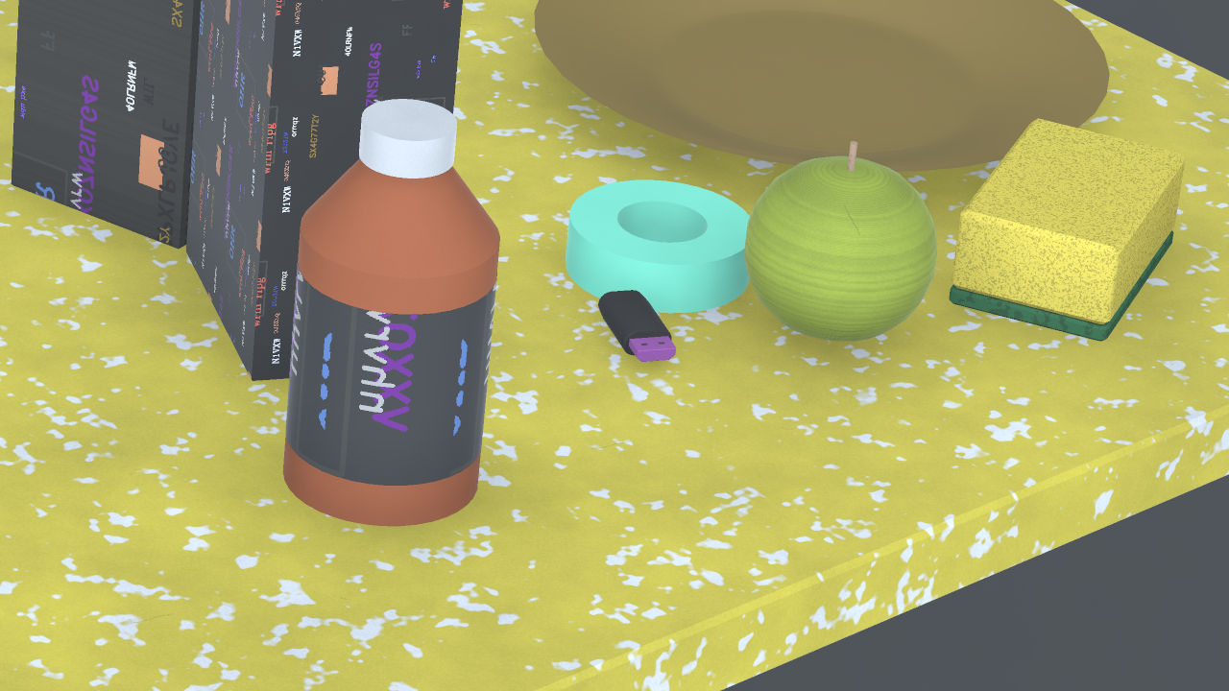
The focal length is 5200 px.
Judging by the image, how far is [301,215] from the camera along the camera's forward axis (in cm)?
171.2

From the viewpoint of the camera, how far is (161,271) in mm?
1802

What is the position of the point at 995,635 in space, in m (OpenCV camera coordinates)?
(0.188, 0.143, 2.566)

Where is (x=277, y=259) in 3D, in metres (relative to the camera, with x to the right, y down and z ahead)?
(-0.111, -0.028, 1.718)

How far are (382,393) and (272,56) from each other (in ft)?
0.404

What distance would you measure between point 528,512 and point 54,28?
0.269 m

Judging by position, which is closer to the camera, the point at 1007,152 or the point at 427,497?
the point at 427,497

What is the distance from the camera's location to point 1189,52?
2.366m

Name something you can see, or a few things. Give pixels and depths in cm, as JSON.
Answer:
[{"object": "plug", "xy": [637, 325], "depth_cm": 177.7}, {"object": "sponge", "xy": [1067, 229], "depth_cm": 181.2}]

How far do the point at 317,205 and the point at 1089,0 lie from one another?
0.831m

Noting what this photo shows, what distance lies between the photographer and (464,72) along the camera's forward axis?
77.43 inches

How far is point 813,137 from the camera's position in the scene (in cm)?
193.5

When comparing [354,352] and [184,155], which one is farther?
[184,155]

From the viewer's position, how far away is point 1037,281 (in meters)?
1.818

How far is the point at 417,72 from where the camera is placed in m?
1.700

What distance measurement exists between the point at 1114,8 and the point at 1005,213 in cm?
59.2

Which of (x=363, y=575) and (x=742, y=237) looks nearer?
(x=363, y=575)

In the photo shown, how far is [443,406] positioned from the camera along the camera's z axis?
5.403 ft
